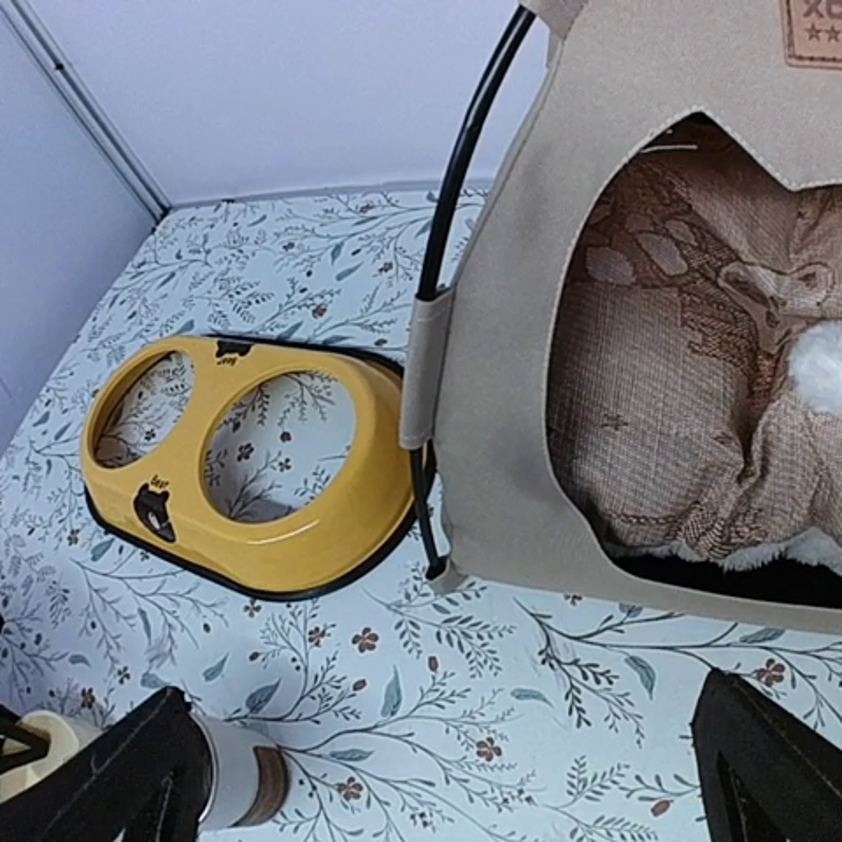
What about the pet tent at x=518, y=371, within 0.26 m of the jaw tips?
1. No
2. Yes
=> 2
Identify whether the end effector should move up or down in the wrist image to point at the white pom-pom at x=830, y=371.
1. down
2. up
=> 2
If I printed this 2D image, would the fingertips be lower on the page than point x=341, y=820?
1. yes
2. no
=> 2
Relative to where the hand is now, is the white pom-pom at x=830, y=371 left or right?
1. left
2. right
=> 2
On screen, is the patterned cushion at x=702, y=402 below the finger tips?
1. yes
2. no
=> 2
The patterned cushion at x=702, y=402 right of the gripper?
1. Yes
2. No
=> 1
